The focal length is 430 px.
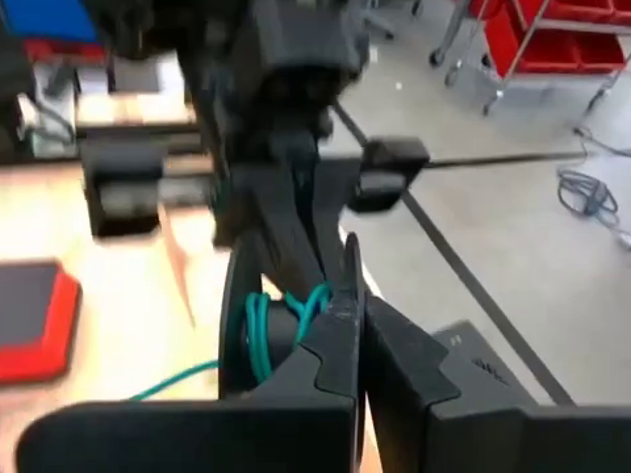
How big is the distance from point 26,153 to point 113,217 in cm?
45.9

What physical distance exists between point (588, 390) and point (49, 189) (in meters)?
1.640

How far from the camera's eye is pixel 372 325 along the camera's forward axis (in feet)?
0.285

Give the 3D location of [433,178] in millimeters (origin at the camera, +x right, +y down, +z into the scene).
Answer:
(593, -295, 2133)

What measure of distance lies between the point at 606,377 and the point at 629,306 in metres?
0.453

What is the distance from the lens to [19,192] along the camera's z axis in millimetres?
524

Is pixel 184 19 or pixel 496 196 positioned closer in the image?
pixel 184 19

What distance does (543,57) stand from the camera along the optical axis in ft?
8.959

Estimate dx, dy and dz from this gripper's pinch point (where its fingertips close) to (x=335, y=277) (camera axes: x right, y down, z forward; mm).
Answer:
(-3, 0, 82)

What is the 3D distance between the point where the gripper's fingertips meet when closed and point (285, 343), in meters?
0.027

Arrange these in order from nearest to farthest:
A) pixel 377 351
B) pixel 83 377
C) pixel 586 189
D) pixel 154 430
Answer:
pixel 154 430 → pixel 377 351 → pixel 83 377 → pixel 586 189

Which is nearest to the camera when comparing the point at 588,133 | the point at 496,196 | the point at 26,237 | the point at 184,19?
the point at 184,19

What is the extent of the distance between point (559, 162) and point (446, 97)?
0.833m

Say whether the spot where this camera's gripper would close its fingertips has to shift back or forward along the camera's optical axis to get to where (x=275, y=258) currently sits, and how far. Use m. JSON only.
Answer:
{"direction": "forward", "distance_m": 0.086}

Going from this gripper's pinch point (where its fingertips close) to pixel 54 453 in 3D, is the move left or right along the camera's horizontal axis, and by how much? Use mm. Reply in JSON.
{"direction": "left", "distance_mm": 34}

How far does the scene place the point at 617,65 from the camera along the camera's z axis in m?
2.958

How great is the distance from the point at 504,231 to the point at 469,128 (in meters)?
0.941

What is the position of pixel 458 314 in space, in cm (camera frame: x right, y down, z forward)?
(51.8, 28.4, 153.2)

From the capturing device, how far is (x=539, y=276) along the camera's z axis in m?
1.767

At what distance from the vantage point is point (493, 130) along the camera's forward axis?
2.647 metres

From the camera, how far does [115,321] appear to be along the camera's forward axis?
0.431m

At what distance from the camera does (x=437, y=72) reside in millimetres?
3147

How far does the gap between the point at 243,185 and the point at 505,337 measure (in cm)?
153.9

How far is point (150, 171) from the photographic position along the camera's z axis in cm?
18.8

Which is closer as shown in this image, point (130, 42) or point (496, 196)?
point (130, 42)

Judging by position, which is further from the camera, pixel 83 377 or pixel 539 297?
pixel 539 297

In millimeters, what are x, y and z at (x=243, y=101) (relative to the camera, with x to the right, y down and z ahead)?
(-35, -65, 205)
